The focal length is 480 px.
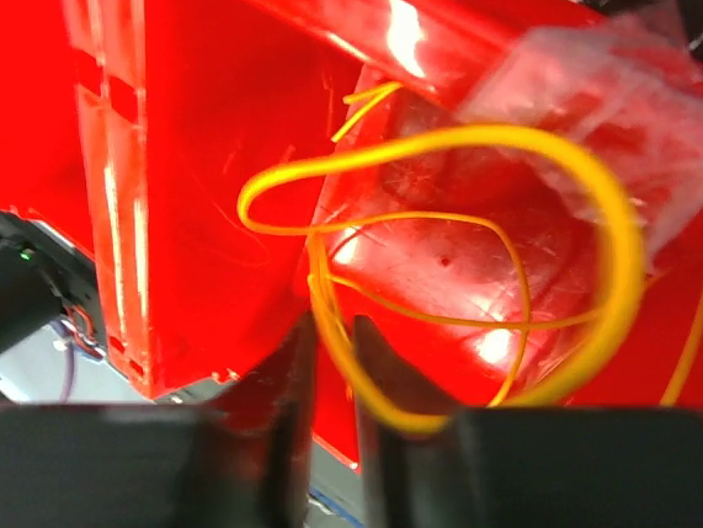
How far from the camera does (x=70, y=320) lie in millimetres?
370

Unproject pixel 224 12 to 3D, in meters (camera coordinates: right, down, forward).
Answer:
(-0.020, -0.040, 0.076)

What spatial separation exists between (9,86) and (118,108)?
0.462 feet

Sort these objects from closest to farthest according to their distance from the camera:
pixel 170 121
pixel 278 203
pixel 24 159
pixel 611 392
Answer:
pixel 170 121, pixel 611 392, pixel 278 203, pixel 24 159

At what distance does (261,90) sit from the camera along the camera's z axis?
3.91 inches

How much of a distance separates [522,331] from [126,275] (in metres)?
0.115

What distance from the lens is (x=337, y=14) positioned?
5.1cm

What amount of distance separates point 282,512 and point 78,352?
433 millimetres

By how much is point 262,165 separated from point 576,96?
3.49 inches

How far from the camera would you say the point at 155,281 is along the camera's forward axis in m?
0.111

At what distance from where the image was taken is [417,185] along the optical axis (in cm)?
14.7

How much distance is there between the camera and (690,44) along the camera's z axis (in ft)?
0.324

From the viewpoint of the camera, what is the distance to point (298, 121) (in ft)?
0.402

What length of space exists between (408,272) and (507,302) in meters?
0.035

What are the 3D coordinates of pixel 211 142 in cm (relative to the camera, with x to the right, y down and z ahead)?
(-2.8, -2.4, 9.6)

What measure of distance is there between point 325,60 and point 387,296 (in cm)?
8.9

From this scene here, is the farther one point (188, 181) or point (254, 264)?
point (254, 264)

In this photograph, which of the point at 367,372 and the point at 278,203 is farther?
the point at 278,203

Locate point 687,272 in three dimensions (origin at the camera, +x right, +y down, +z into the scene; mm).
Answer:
(81, 2, 117)

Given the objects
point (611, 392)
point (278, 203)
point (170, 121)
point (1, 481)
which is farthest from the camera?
point (278, 203)

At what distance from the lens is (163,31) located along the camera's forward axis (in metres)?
0.070

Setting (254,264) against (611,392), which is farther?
(254,264)

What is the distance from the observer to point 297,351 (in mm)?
110
